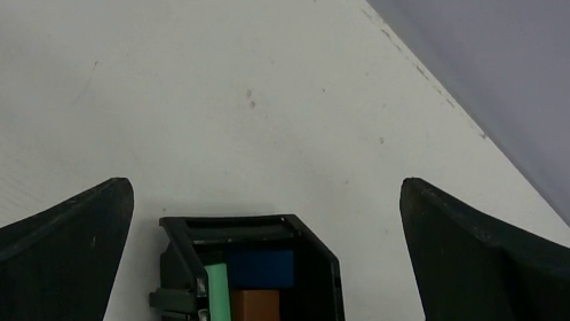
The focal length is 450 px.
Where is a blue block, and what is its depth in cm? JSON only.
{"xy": [252, 268], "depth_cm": 35.1}
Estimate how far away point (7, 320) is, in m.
0.08
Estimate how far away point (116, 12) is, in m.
0.36
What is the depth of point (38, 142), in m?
0.30
